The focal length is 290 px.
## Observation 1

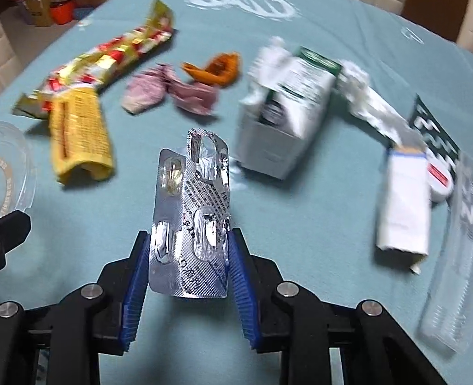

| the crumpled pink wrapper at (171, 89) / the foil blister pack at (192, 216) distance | 14.9 centimetres. |
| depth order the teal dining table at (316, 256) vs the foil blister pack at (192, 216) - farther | The teal dining table. |
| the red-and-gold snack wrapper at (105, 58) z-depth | 22.2 centimetres. |
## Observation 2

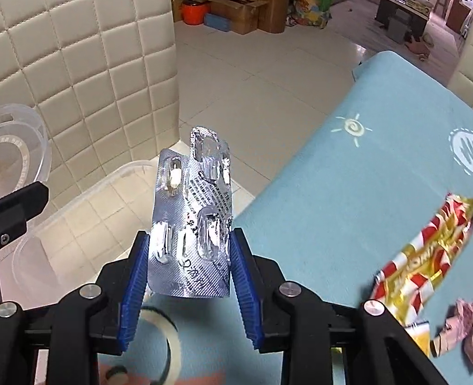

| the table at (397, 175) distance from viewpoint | 24.2 centimetres. |
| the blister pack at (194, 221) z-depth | 11.7 centimetres. |
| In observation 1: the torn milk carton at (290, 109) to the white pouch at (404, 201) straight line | 10.0 centimetres. |
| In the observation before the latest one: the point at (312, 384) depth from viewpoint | 4.9 centimetres. |
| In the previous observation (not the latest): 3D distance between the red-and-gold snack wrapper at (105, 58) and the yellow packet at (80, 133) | 9.9 centimetres. |
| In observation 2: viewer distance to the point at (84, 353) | 5.0 centimetres. |
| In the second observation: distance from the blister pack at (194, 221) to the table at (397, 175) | 21.5 centimetres. |
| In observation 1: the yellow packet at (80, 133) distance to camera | 17.1 centimetres. |
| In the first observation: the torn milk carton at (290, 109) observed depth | 15.0 centimetres. |
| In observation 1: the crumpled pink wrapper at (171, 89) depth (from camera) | 22.2 centimetres. |
